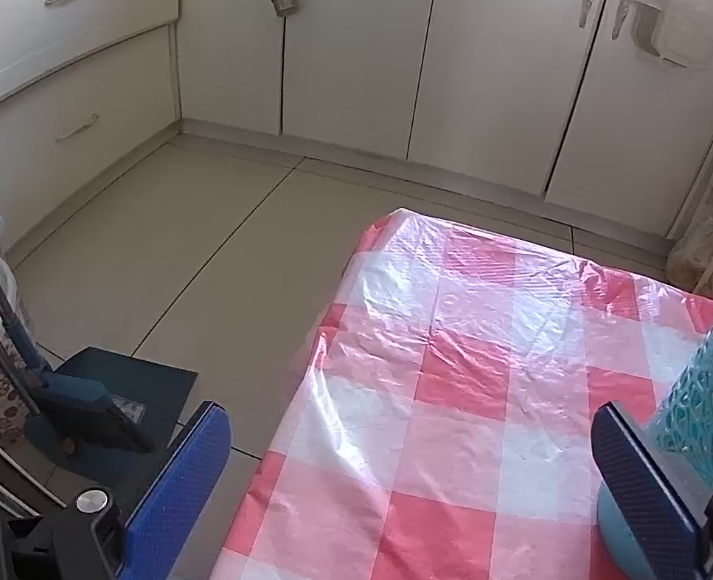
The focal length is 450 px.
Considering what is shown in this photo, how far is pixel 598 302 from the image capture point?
1.102 feet

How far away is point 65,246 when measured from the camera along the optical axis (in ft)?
3.219

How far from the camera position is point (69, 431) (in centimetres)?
53.1

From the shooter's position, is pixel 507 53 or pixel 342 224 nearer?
pixel 507 53

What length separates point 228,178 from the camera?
4.020 feet

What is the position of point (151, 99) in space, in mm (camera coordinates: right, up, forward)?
(-627, 556, 1172)

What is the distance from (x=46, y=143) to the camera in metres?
0.857

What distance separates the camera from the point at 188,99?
1280 millimetres

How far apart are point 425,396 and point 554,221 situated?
1.049 meters

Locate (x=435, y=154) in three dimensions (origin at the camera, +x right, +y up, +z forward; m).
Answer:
(0.203, 0.356, 1.140)

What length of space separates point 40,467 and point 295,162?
3.467ft

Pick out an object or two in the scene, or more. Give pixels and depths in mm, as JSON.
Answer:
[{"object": "dustpan", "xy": [117, 412], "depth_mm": 479}]

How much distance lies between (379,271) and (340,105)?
0.932 m

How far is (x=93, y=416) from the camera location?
46.8cm

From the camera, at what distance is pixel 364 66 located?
3.413 ft

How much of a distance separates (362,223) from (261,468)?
924 millimetres

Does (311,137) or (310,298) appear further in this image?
(311,137)

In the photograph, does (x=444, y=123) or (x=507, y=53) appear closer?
(x=507, y=53)
